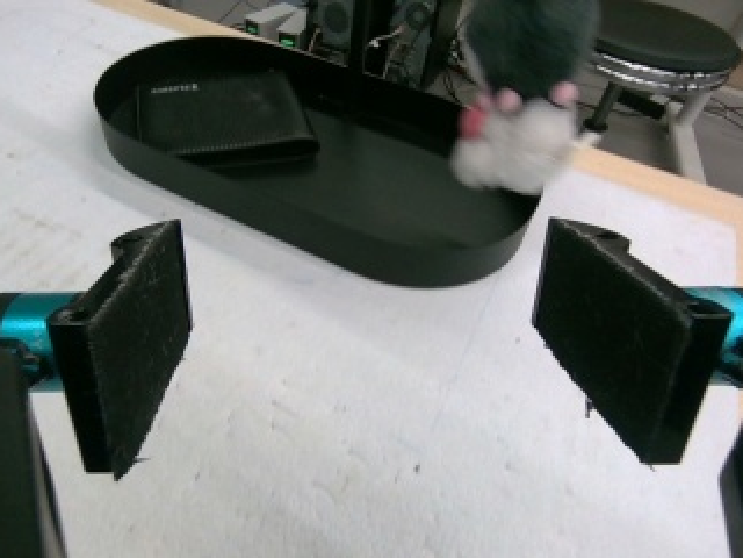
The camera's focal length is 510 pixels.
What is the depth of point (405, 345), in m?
0.24
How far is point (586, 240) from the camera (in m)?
0.10
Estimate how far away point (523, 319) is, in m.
0.26
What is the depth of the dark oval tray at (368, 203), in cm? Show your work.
Real size: about 29.2 cm
Edge pixels: (99, 85), (526, 228)
Size in the image = sqrt((526 - 99)^2 + (228 - 85)^2) = 450 px
Distance = focal length * real size / size in the image = 510 * 29.2 / 450 = 33.1 cm
